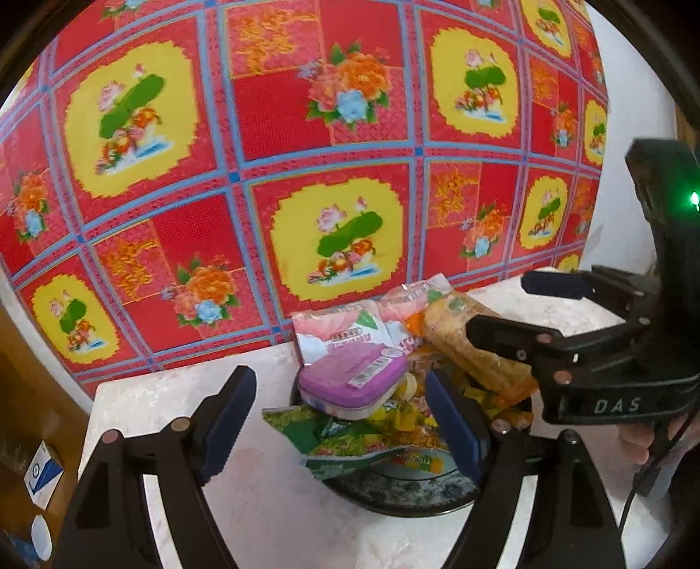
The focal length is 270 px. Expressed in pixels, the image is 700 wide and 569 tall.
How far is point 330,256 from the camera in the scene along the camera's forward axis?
0.23 metres

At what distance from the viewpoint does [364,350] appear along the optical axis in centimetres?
15.5

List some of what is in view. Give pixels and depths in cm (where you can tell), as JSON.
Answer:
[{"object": "small white marbled table", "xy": [152, 394], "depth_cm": 19.8}, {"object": "dark round plate", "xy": [393, 504], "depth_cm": 11.4}, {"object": "purple tin", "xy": [350, 381], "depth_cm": 12.6}, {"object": "long tan-and-orange packet", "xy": [477, 350]}, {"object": "green packet", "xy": [332, 438], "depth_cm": 12.1}]

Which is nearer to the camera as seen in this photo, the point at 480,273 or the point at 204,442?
the point at 204,442

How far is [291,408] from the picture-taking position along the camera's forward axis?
14.3cm

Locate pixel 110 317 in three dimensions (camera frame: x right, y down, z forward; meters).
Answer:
(-0.220, 0.019, 0.187)

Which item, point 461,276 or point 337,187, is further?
point 461,276

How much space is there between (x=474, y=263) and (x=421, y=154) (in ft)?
0.49

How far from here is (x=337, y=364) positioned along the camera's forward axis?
0.465 ft

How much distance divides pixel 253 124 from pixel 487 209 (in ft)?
0.78

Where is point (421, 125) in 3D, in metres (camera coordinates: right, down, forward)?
(0.067, -0.140, 0.178)

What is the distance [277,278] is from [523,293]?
0.27 m

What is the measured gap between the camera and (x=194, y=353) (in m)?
0.24

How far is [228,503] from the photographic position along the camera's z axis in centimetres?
12.7

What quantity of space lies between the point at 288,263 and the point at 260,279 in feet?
0.09

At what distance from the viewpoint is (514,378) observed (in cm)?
12.2

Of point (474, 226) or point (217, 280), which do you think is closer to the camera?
point (217, 280)

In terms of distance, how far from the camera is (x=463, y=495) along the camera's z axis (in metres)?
0.11
